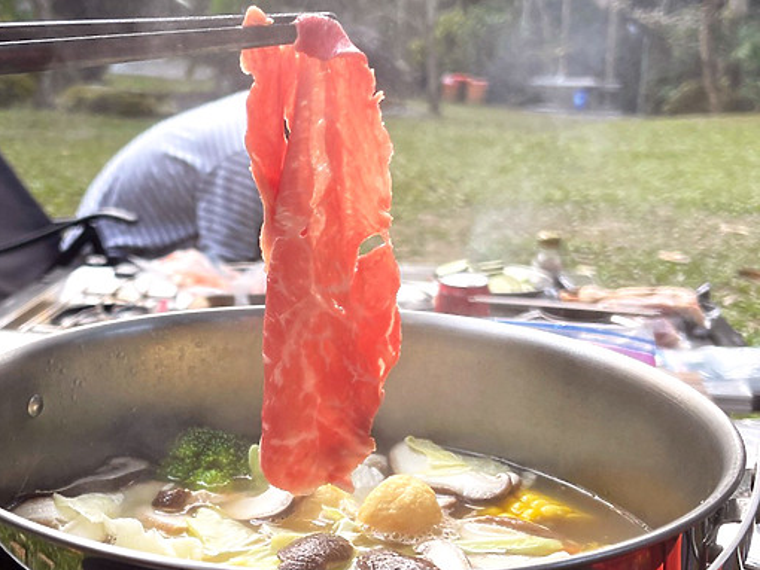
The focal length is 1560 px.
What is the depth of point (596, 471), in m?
0.549
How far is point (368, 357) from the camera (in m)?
0.541
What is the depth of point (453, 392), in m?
0.577
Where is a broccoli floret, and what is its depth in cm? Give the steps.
Pixel: (206, 459)
Edges: (163, 462), (249, 456)
Size in the image = sqrt((249 - 163)^2 + (462 - 456)^2) = 86 px
True size: about 3.3 cm
Depth = focal length * true size / size in the image = 1560 * 3.3 / 86 = 59.9 cm
